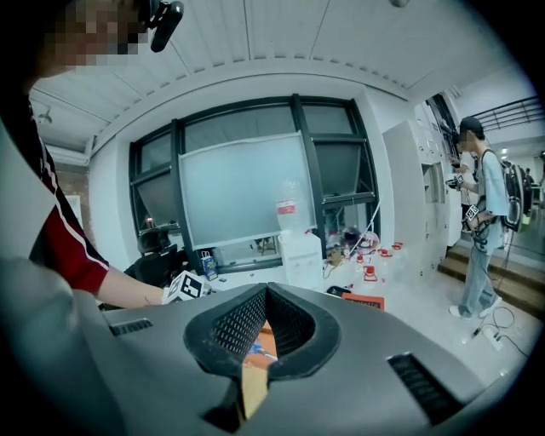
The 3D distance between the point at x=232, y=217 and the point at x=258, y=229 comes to 1.2 ft.
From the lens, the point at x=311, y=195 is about 4.9 ft away.
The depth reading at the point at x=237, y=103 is 4.3 ft.
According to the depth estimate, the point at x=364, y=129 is 4.4 ft from the camera.
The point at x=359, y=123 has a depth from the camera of 4.5 ft.
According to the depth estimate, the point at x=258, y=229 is 5.1 ft from the camera.
